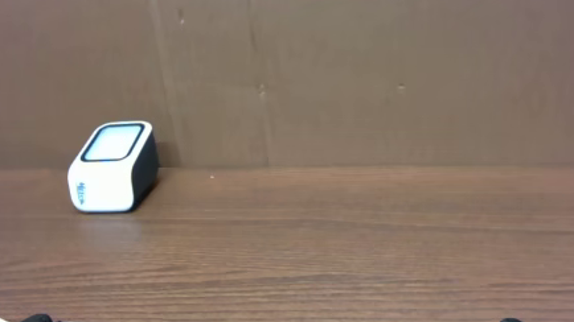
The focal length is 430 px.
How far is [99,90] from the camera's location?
678 millimetres

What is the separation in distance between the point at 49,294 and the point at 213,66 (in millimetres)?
364

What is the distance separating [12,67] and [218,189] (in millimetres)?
410

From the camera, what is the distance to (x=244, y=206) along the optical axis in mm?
548

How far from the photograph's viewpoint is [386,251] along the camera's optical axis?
0.431 metres

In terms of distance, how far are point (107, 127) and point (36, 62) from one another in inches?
7.33

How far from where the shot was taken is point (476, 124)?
0.583 metres

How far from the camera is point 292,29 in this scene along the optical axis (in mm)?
581

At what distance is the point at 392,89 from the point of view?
58.6 centimetres

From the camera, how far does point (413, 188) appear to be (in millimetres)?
553

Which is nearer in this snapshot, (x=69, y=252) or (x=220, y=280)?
(x=220, y=280)

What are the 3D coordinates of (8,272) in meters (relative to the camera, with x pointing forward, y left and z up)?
(0.455, 0.302, -0.121)

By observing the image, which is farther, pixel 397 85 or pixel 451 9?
pixel 397 85

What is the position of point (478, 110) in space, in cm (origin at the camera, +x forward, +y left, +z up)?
(57.5, -25.5, 6.8)

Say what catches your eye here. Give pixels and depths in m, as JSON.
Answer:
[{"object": "brown cardboard wall", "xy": [396, 52], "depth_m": 0.567}, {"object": "scanner", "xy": [113, 168], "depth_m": 0.548}]

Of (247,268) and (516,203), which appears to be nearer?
(247,268)

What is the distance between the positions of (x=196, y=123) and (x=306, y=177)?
193 millimetres

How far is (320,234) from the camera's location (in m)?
0.471
